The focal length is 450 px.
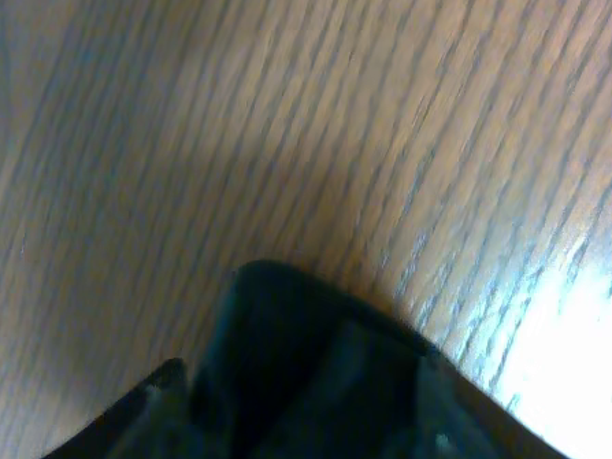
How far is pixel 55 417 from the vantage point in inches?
4.40

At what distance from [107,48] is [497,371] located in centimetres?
11.3

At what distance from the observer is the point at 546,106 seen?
8.9 centimetres

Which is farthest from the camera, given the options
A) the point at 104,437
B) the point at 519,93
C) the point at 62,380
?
the point at 62,380

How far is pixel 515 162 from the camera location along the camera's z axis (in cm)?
9.1

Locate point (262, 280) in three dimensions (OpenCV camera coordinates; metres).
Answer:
(-0.010, 0.011, 0.099)

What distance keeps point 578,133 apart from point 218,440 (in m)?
0.101

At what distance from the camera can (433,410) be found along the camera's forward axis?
8.2cm

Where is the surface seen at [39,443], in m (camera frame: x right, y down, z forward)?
(-0.069, 0.056, 0.113)

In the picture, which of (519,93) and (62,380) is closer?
(519,93)

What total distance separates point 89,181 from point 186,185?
0.080 feet

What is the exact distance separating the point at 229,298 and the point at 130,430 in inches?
1.57

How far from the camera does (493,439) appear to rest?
0.064 metres

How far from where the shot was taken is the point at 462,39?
0.090 m

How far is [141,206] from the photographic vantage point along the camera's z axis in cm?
10.3

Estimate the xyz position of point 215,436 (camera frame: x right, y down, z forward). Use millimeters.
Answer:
(-21, 47, 101)

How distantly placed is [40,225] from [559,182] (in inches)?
4.65

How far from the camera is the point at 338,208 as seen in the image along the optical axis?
0.097 meters

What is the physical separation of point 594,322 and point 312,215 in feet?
0.206

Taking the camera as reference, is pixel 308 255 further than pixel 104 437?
Yes

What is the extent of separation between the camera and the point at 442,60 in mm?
91

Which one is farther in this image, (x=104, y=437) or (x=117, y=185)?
(x=117, y=185)

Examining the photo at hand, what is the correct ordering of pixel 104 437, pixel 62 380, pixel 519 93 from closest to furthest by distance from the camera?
pixel 104 437, pixel 519 93, pixel 62 380
